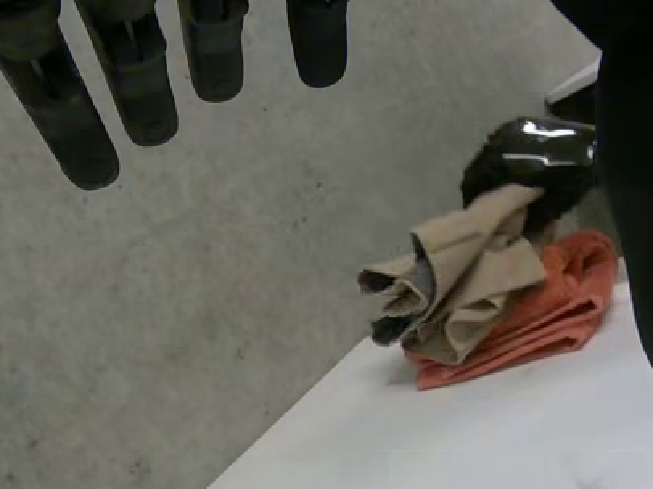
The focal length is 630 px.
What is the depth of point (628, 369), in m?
0.507
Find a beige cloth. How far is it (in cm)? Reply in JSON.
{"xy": [451, 290], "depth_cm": 60.5}
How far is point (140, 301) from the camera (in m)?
0.766
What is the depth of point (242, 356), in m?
0.850
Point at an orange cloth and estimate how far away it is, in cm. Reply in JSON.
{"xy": [557, 314], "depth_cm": 58.5}
